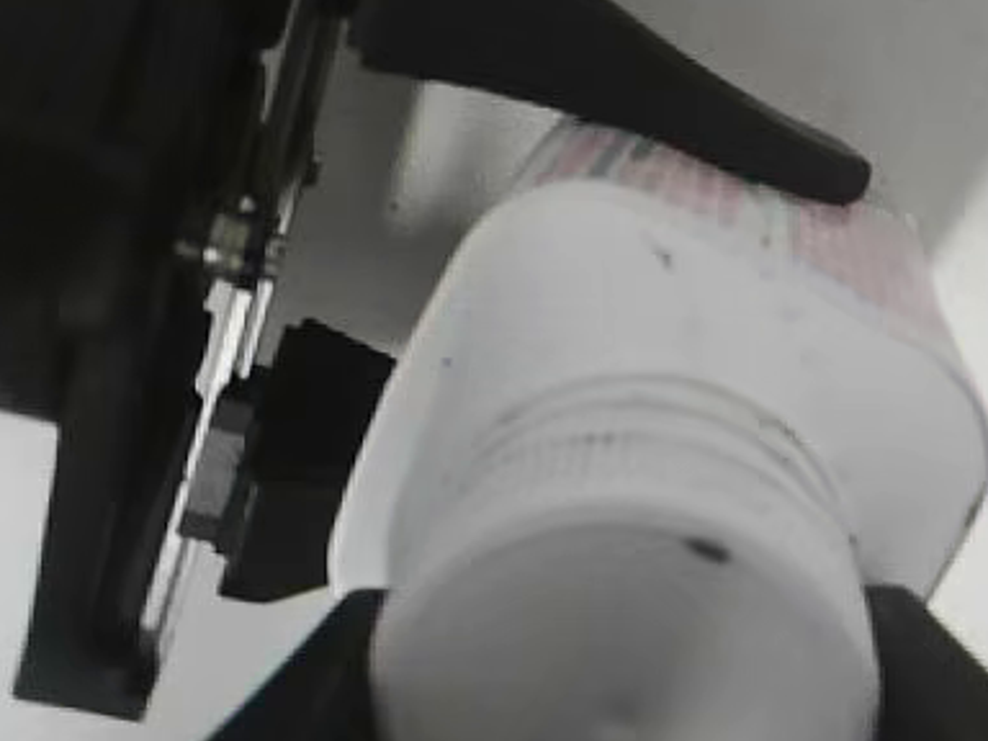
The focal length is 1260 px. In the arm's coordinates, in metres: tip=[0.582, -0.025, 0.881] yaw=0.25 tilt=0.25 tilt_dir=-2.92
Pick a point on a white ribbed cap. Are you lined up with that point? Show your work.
White ribbed cap: at (623, 708)
Spot straight below the gripper: (629, 678)
Error right in the image ≈ 0.005 m
Error up in the image ≈ 0.014 m, after correcting for the viewing angle (in raw pixels, the point is below the landing spot)
Image right, in the arm's axes = (cos(yaw), sin(yaw)) = (cos(0.25), sin(0.25)) = (0.969, 0.247)
Image up, in the arm's axes = (-sin(yaw), cos(yaw)) = (-0.247, 0.969)
Move = error right * image right + error up * image up = 0.005 * (0.969, 0.247) + 0.014 * (-0.247, 0.969) = (0.001, 0.015) m
New position = tip + move = (0.582, -0.025) + (0.001, 0.015) = (0.583, -0.010) m
Length of the move = sqrt(0.001^2 + 0.015^2) = 0.015 m
Lined up (within 0.02 m)? 0.015 < 0.02, so yes
